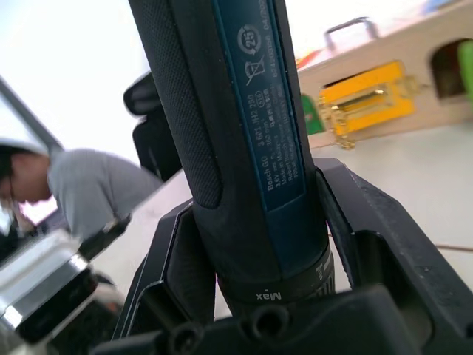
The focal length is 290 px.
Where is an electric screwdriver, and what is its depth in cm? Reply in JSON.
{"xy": [220, 55], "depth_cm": 5.7}
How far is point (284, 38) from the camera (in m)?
0.062
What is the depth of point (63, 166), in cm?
88.0
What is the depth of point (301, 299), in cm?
7.8
